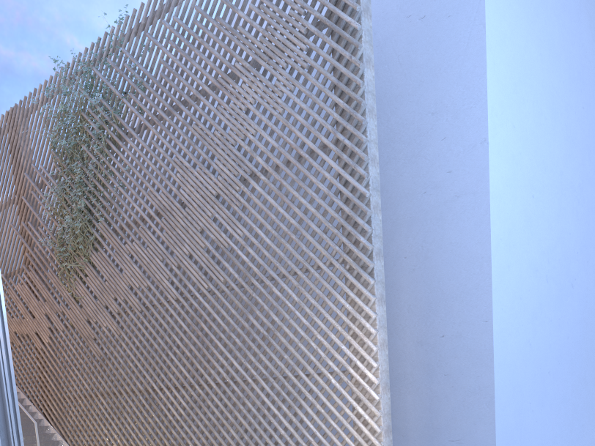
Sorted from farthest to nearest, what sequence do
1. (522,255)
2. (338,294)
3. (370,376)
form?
(522,255), (338,294), (370,376)

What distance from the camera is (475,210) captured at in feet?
16.2

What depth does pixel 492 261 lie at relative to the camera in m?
4.77

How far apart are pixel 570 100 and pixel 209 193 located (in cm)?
323

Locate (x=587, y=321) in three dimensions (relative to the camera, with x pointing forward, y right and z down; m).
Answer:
(5.88, 2.74, 0.89)

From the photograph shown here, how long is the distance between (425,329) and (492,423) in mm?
966

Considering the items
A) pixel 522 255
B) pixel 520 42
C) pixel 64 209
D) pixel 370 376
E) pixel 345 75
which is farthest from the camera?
pixel 64 209

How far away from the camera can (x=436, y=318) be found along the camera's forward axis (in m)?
5.00

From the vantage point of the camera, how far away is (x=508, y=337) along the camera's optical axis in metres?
4.78

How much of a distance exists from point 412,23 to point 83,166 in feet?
10.7

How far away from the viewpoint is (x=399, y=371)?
203 inches

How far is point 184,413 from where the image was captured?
529 centimetres

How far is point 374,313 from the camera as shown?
13.8ft

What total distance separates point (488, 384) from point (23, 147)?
19.0 ft

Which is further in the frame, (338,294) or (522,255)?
(522,255)

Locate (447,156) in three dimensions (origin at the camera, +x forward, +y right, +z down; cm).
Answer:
(521, 114, -45)

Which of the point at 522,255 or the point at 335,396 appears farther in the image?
the point at 522,255

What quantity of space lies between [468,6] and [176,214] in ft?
8.69

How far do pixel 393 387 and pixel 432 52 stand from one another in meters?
2.53

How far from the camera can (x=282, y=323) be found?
4.70 m

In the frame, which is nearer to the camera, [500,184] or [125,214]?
[500,184]

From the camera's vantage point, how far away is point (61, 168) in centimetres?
691

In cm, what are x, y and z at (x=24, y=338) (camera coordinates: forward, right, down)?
(744, -336, 132)
